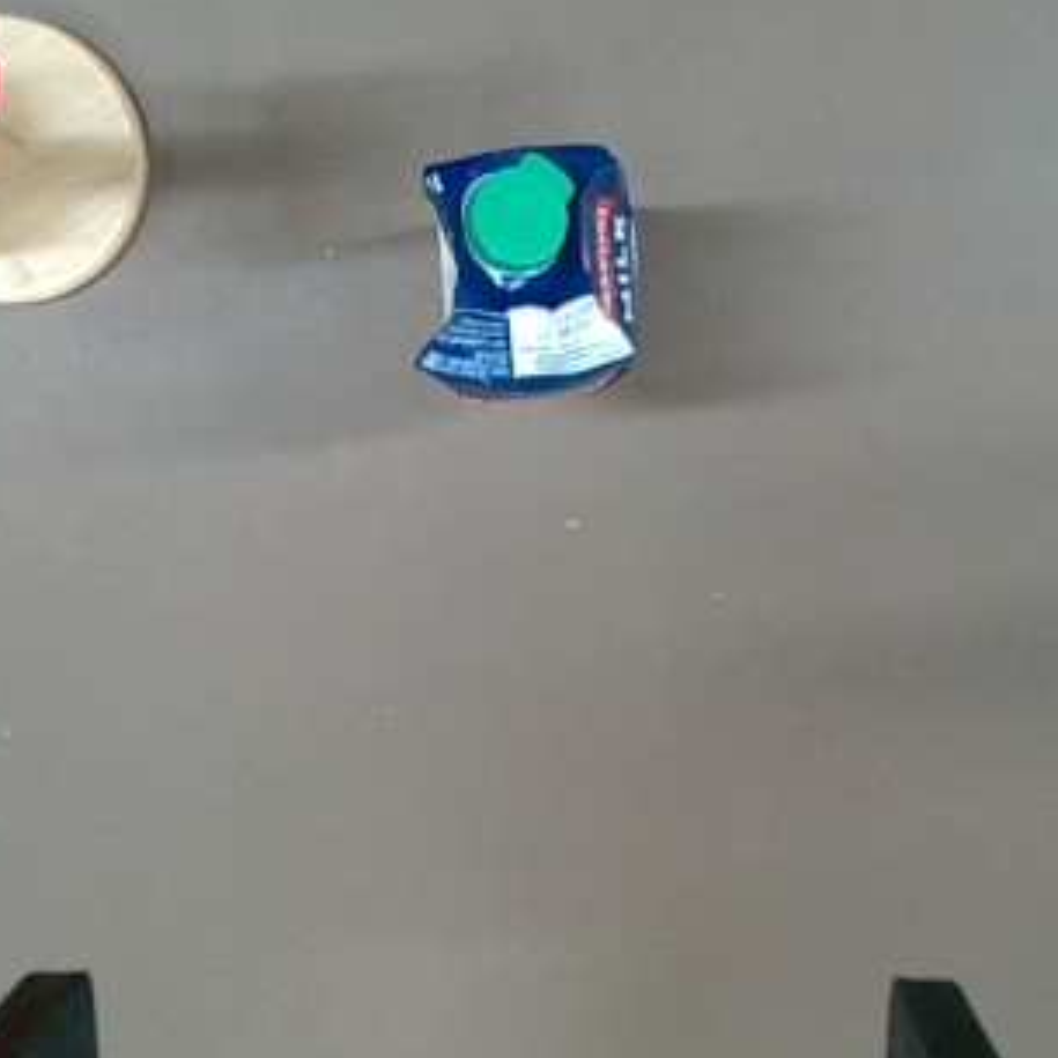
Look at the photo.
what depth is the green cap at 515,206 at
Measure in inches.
16.2 in.
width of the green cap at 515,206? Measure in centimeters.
3.1 cm.
